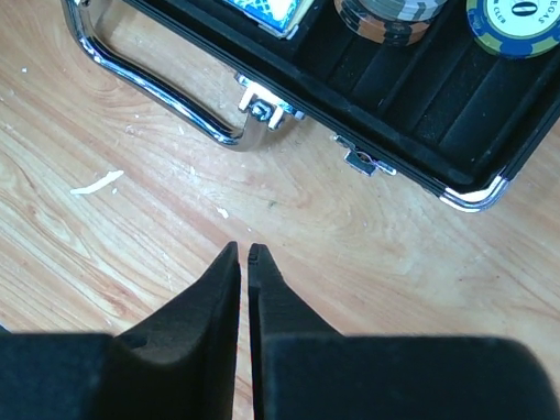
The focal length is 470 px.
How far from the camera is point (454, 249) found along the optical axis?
0.724 ft

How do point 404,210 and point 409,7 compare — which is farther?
point 404,210

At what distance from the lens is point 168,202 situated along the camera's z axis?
244mm

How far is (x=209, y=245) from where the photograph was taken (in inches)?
9.59

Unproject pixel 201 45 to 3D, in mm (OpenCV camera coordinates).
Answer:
(-32, -68, 192)

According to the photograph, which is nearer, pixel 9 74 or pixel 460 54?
pixel 460 54

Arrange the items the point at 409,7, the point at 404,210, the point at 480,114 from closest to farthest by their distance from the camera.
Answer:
the point at 409,7 → the point at 480,114 → the point at 404,210

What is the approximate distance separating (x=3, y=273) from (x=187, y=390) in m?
0.262

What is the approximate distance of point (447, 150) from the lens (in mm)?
203

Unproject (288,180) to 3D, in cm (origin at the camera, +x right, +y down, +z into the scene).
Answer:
(0.4, -1.4, 23.0)

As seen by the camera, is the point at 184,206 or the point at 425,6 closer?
the point at 425,6

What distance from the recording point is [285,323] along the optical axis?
0.277ft

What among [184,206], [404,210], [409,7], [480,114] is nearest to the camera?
[409,7]

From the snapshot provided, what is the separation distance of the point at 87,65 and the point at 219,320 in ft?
0.650

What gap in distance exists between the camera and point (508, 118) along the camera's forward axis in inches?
7.25

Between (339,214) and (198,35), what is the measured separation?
103mm

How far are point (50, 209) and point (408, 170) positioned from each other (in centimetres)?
19.3

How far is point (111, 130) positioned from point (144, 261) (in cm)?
7.1

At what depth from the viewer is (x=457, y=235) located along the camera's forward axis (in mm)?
219

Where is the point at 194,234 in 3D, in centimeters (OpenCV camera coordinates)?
(-4.4, 1.3, 24.4)

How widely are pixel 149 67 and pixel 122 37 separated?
0.021 metres

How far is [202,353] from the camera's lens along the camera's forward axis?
7.0 cm

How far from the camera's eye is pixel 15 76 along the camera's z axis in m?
0.249
